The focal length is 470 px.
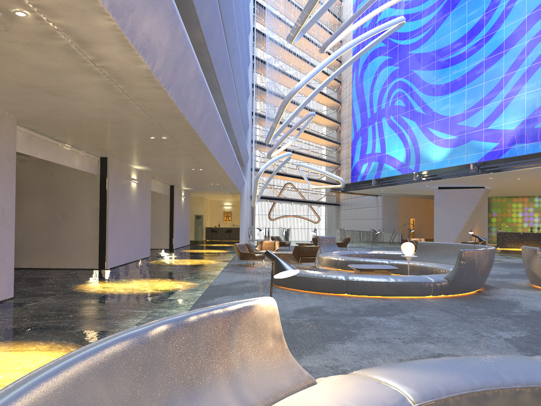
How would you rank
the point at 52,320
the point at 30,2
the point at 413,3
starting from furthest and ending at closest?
the point at 413,3 > the point at 52,320 > the point at 30,2

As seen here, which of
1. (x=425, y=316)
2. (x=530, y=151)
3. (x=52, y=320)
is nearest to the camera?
(x=52, y=320)

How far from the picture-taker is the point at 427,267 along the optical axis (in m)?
12.8

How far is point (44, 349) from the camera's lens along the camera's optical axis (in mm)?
5396

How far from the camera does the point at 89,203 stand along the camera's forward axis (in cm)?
1431

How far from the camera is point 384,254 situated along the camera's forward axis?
18256mm

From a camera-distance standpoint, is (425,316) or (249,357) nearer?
(249,357)

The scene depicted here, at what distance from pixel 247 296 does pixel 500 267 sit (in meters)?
11.4

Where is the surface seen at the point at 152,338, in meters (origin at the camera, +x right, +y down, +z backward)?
(-0.55, 0.56, -2.21)

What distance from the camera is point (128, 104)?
7892 mm

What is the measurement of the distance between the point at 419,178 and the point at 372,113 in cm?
1029

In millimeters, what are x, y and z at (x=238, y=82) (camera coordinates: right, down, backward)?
(-1697, -7115, -24461)

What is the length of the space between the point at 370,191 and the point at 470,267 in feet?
96.0

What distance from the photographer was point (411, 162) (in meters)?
32.1

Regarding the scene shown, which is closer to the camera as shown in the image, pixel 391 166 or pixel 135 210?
pixel 135 210

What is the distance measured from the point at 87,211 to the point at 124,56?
31.8 feet

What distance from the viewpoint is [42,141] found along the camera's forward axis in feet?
35.1

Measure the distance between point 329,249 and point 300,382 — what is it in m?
15.0

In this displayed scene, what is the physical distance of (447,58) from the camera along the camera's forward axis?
2872cm

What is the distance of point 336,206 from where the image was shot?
6062 cm

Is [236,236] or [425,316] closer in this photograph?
[425,316]

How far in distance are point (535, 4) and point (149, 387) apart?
27.0 metres

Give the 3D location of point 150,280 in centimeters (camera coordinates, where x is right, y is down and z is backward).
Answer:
(-303, 155, -1185)
